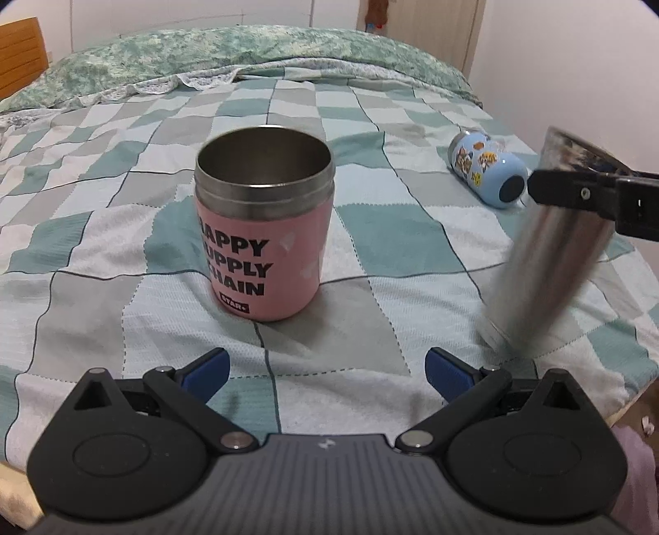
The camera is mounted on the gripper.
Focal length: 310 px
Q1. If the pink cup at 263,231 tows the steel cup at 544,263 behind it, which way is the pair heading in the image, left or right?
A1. Left

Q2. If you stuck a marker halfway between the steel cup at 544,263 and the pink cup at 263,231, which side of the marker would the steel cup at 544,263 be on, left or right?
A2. Right

